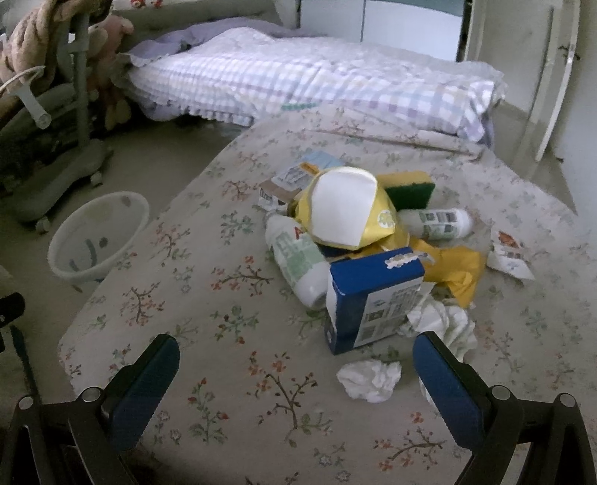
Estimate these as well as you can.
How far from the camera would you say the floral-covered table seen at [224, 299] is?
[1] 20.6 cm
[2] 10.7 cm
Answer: [1]
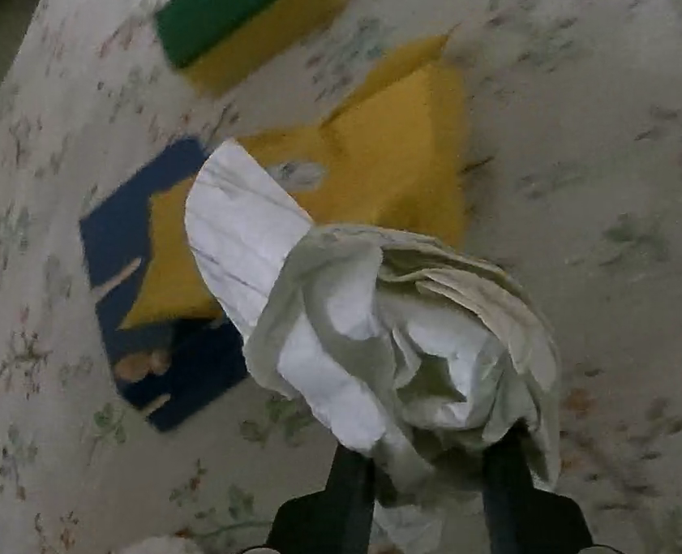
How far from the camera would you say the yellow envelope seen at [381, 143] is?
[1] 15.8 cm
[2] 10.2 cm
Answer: [1]
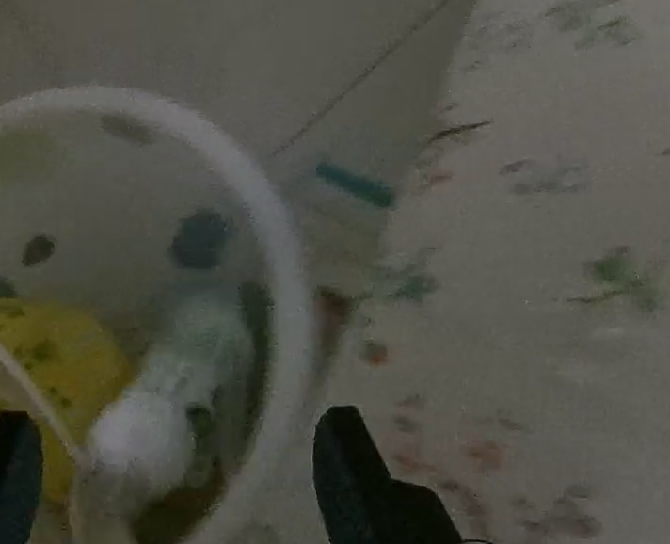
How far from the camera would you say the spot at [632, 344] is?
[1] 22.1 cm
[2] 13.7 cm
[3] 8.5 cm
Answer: [2]
